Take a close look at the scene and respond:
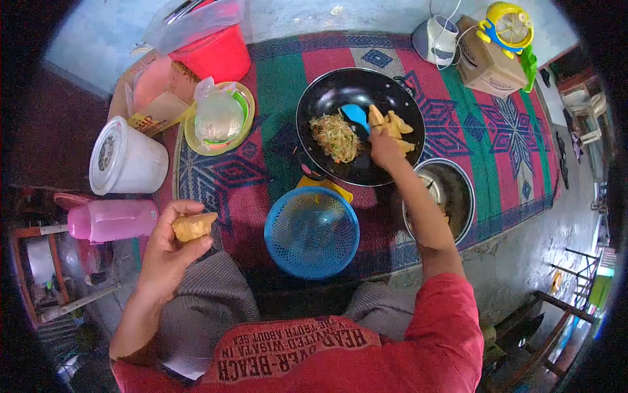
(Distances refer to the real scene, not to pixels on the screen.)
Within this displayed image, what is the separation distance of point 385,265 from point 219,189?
561 millimetres

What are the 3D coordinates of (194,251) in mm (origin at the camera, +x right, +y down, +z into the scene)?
(-125, 50, 173)

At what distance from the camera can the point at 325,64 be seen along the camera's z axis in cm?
57.7

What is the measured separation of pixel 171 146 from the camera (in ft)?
1.837

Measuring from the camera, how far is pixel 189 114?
1.652ft

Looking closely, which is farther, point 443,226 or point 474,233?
point 474,233

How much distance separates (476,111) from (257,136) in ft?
2.820

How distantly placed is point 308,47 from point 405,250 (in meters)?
0.781

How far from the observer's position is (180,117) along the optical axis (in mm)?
552

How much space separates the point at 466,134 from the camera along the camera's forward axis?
0.564 metres

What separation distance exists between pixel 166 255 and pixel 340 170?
49.9cm

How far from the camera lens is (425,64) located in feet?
1.869

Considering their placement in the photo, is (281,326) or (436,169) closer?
(281,326)

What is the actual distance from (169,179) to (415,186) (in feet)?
2.400

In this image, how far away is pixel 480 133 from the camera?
0.561 m

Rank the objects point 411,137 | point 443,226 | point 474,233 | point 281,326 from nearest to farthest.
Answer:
point 281,326
point 443,226
point 411,137
point 474,233

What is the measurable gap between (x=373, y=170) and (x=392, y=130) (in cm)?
13.0

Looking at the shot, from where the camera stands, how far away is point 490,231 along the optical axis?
561mm

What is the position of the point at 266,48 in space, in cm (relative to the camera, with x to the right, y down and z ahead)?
(-18.9, -57.9, 57.5)

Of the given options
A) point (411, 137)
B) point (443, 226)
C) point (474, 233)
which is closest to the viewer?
point (443, 226)

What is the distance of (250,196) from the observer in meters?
0.568

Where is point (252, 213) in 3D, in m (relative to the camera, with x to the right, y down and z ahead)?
(-0.188, 0.032, 0.571)

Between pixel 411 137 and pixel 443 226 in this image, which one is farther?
pixel 411 137
